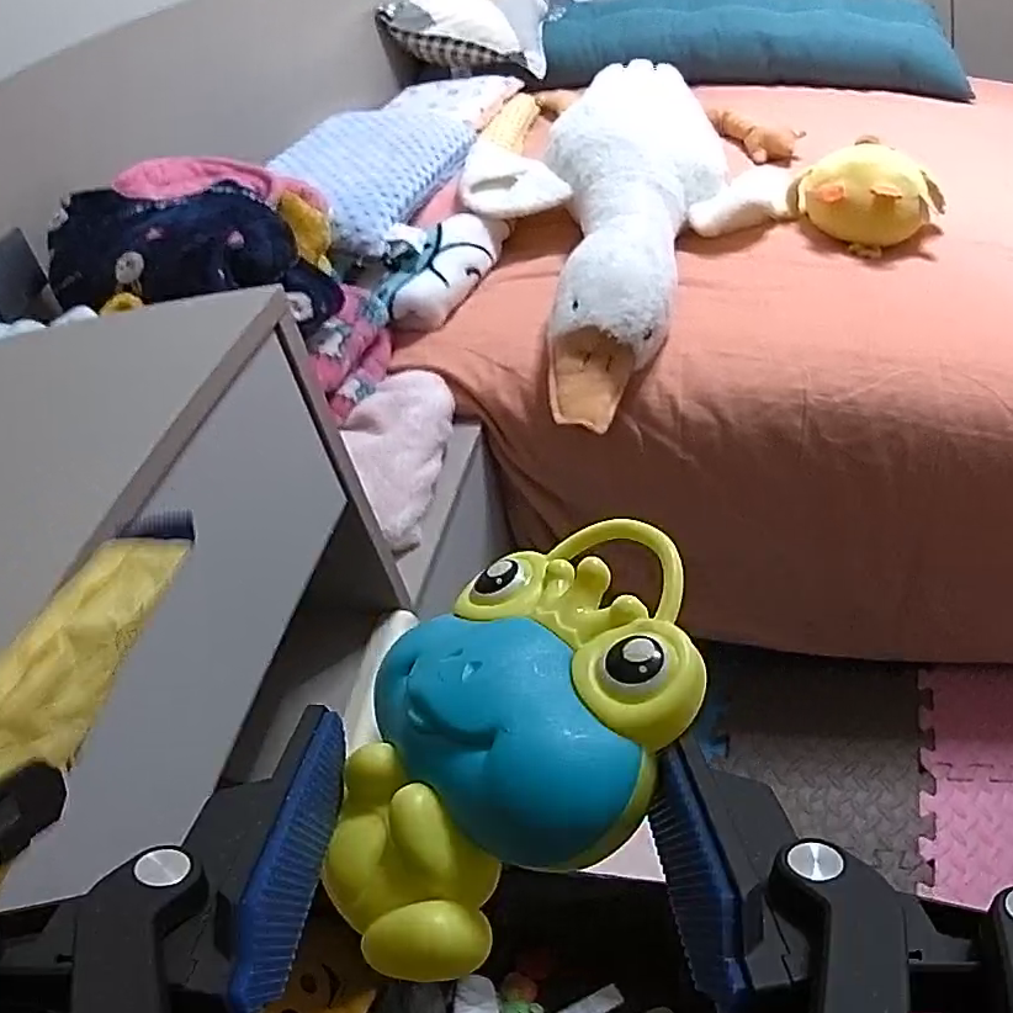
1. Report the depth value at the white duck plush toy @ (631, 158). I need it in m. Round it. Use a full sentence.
The camera is separated from the white duck plush toy @ (631, 158) by 0.93 m.
